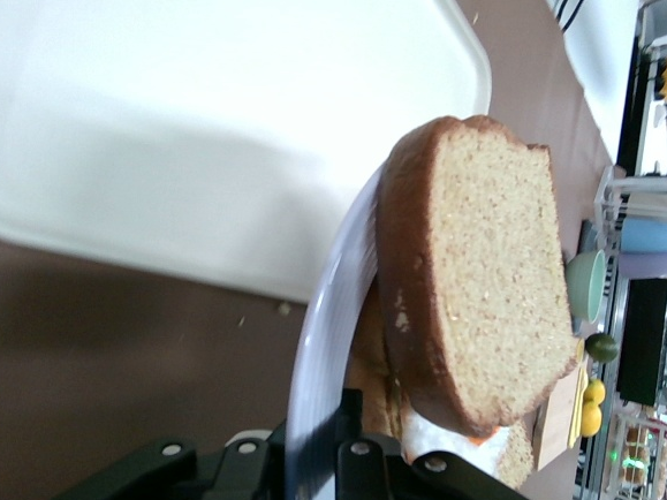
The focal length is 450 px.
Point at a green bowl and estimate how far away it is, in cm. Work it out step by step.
Pixel: (588, 266)
Edges: (585, 252), (585, 319)
Size in pixels = 319 − 252 = 67 px
Actual size ≈ 12.0 cm
Depth = focal length × actual size / size in pixels = 450 × 12.0 / 67 = 80.6 cm
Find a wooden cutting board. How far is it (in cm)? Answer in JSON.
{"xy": [552, 427], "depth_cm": 82.7}
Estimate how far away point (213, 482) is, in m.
0.104
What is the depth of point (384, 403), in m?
0.162
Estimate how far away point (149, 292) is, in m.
0.200
